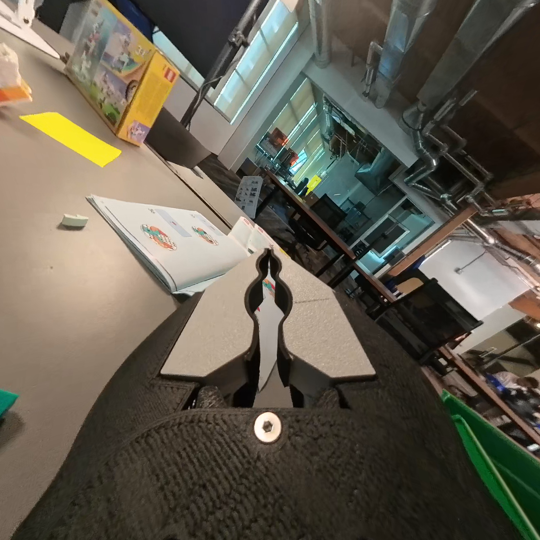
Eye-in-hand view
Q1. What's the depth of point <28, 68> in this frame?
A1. About 33.0 centimeters.

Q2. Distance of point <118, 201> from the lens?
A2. About 24.5 centimeters.

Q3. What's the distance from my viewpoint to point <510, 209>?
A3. About 346.1 centimeters.

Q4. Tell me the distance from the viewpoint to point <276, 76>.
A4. About 457.8 centimeters.

